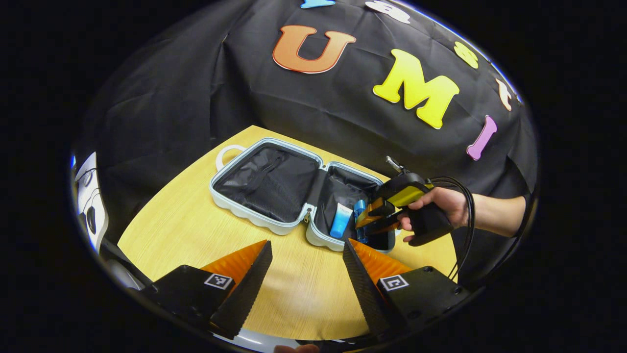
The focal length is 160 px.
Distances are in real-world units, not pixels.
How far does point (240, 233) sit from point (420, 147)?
29.34 inches

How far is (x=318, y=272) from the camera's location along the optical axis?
28.3 cm

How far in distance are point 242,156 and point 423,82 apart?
0.71 meters

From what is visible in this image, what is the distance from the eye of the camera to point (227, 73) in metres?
0.46

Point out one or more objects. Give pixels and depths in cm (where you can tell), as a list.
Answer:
- bench (161, 225)
- counter (294, 294): 22.7 cm
- suitcase (254, 218): 29.8 cm

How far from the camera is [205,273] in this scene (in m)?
0.06

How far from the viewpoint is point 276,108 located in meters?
0.59

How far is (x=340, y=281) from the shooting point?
0.905ft

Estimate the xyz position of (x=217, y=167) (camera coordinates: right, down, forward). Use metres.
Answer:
(-0.250, -0.037, 0.357)

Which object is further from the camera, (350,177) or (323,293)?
(350,177)

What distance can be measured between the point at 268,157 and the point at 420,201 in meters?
0.41

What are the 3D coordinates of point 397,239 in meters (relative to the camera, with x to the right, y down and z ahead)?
(0.282, 0.222, 0.427)

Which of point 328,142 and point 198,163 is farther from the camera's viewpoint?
point 328,142

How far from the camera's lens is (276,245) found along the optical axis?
11.96 inches

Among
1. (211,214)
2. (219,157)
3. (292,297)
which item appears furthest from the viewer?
(219,157)

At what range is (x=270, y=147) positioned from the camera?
49.7 cm

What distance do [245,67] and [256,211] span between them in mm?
651

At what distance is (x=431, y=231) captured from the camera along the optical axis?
0.618ft
